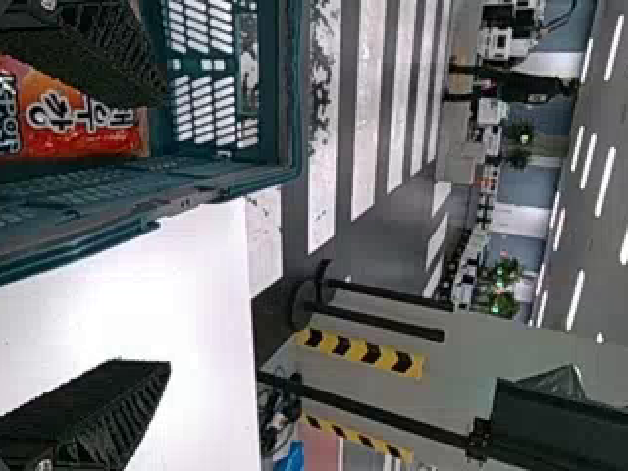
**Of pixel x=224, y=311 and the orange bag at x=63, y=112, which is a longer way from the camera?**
Pixel x=224, y=311

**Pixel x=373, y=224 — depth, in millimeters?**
3861 mm

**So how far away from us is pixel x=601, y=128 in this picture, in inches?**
327.3 in

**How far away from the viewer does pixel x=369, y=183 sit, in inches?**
140.7 in

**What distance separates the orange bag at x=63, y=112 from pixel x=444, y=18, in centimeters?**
582.0 cm

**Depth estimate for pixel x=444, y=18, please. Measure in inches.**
204.1 in

